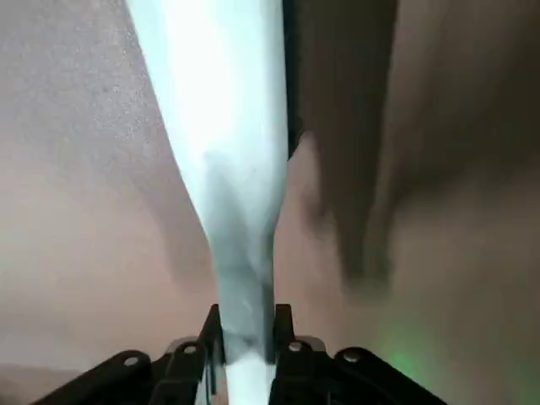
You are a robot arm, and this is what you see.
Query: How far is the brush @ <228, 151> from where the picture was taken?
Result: 112 mm
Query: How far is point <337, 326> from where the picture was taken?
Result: 247 mm
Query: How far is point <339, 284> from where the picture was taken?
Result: 216 mm
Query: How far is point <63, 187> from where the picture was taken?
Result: 194 mm
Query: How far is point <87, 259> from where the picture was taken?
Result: 237 mm
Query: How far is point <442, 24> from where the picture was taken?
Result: 116 mm
